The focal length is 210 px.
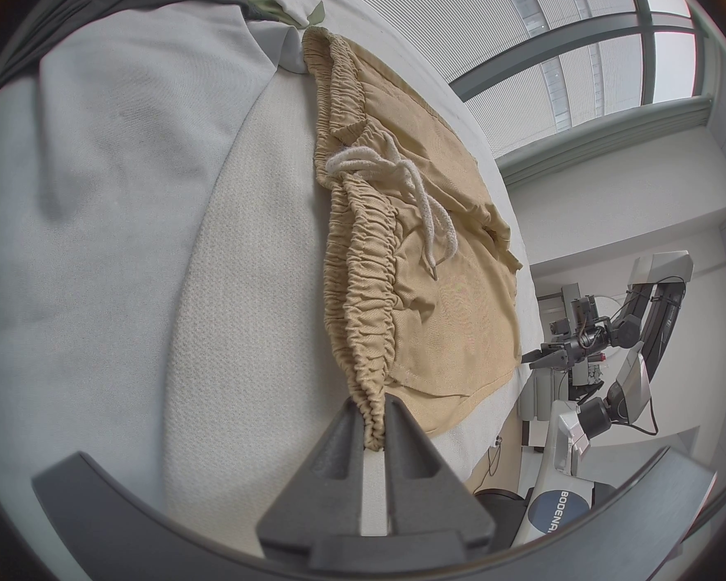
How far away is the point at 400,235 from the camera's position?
0.376 feet

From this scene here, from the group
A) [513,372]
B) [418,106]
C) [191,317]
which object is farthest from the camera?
[513,372]

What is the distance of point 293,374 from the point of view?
8.7 cm

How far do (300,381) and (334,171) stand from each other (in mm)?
108

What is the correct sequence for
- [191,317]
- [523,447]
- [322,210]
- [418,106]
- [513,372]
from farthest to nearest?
[523,447], [513,372], [418,106], [322,210], [191,317]

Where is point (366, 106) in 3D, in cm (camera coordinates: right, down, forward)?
(0.2, -14.0, 12.9)

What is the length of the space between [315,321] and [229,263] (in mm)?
47

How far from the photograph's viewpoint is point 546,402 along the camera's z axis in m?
1.501

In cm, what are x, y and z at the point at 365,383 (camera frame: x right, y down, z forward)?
(0.1, 3.6, 7.7)

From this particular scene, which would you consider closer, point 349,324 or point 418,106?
point 349,324

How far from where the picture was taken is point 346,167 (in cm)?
10.7

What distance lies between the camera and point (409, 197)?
12.5 centimetres

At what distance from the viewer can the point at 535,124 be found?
991mm

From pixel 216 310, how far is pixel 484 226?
32.1cm

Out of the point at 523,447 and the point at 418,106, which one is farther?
the point at 523,447

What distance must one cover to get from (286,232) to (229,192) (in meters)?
0.033

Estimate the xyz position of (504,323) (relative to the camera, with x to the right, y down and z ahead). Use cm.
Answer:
(23.2, 5.5, 30.5)

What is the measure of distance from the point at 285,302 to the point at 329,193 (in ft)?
0.234

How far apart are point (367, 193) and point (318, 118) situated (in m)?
0.080

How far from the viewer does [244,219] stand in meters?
0.087

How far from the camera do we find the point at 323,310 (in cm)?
10.5

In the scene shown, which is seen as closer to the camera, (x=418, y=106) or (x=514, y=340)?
(x=418, y=106)

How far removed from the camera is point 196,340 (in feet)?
0.213
